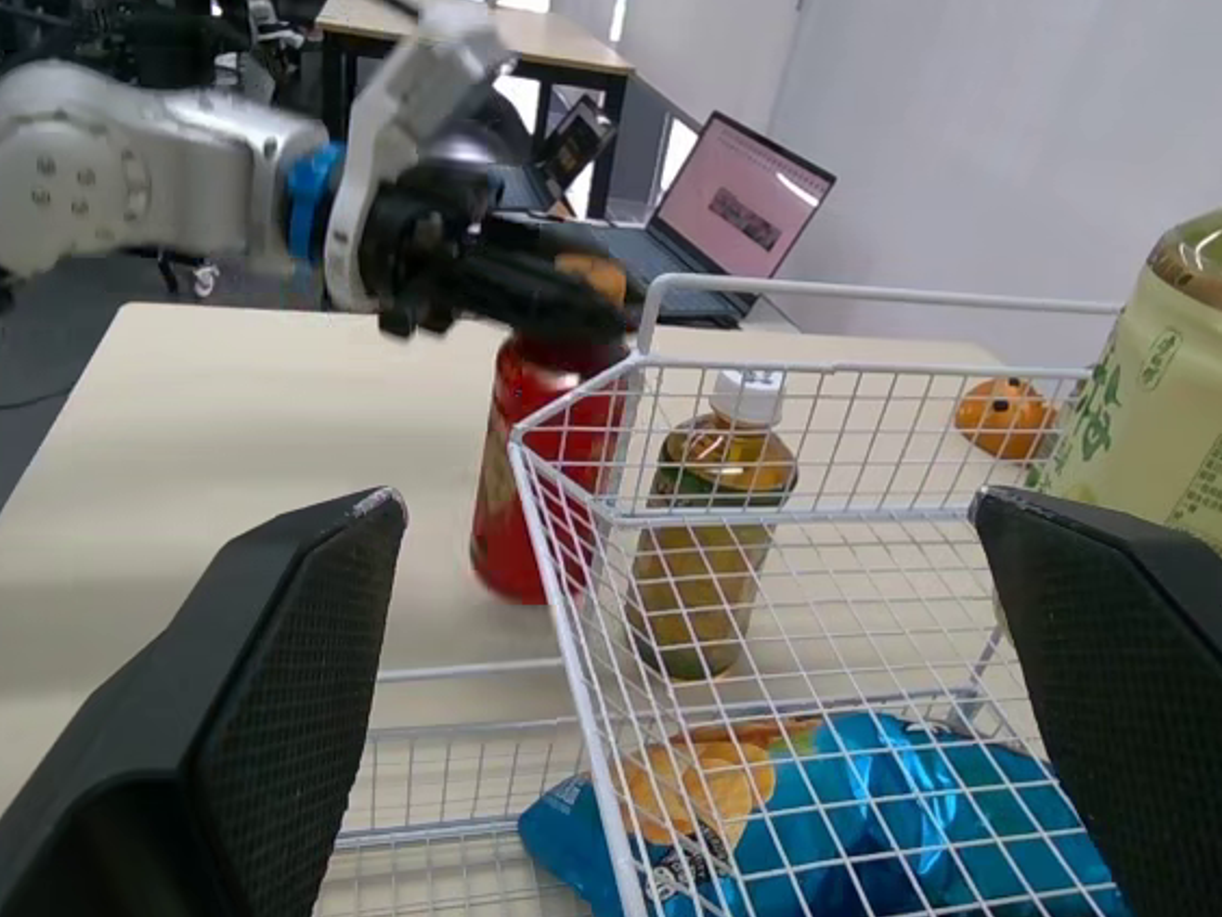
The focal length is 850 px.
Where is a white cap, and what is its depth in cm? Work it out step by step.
Pixel: (748, 397)
Edges: (711, 395), (783, 398)
Size in the image = √((783 - 711)² + (398 - 395)²) = 72 px
Real size ≈ 2.9 cm
Depth = focal length × real size / size in the image = 850 × 2.9 / 72 = 34.2 cm
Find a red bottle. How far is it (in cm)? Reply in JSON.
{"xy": [536, 371], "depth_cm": 34.5}
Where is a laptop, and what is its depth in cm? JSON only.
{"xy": [744, 198], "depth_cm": 114.0}
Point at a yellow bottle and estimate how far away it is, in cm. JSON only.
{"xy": [724, 458], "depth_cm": 35.4}
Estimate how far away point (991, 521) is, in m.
0.102
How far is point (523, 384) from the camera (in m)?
0.348
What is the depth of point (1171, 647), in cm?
6.8
